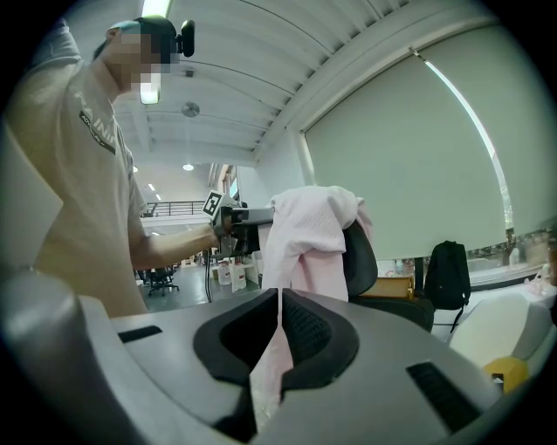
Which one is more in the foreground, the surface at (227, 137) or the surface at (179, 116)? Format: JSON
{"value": "surface at (179, 116)"}
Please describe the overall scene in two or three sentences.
A person in a light T-shirt and a cap stands at the left of a bright indoor space with a white ceiling, holding a device that bears a black-and-white marker. A pale pink cloth is draped in the centre, and part of it is held between the dark gripper fingers in the foreground. Large pale blinds cover the windows on the right, with a black backpack below them.
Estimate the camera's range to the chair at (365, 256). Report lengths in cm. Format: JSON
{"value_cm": 19.9}
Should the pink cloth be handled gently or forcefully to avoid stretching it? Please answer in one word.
Gently
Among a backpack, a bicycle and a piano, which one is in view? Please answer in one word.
Backpack
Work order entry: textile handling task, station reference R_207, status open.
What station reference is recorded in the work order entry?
Station reference R_207
